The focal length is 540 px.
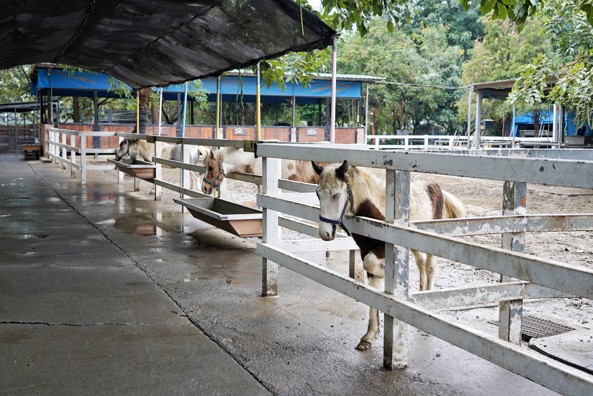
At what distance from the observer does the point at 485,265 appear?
8.84ft

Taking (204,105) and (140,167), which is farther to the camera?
(204,105)

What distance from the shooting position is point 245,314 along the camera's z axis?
466 centimetres

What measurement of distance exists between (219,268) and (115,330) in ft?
7.09

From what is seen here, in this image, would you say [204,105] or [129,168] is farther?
[204,105]

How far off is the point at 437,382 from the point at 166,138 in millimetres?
7907

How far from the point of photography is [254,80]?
28734 millimetres

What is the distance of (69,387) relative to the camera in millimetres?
3215

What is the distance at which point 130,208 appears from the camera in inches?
423

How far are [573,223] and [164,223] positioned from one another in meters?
6.70

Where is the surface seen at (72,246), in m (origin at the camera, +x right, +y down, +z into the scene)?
(-2.99, 0.64, 7.21)

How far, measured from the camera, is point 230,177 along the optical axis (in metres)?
8.98

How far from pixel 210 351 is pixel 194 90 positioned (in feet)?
61.2

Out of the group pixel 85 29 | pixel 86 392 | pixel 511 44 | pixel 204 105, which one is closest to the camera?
pixel 86 392

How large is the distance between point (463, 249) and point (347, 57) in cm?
3826

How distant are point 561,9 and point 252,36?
23.1 feet

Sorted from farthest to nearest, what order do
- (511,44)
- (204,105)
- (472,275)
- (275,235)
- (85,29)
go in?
(511,44), (204,105), (85,29), (472,275), (275,235)

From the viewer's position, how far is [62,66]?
80.3ft

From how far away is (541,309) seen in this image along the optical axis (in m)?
4.94

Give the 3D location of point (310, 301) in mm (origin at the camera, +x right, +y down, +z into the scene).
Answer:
(132, 973, 5051)

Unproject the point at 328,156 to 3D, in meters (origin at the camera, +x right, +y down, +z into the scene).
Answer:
(0.24, -0.31, 4.03)

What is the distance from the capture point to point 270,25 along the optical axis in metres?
6.66

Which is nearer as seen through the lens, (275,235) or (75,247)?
(275,235)
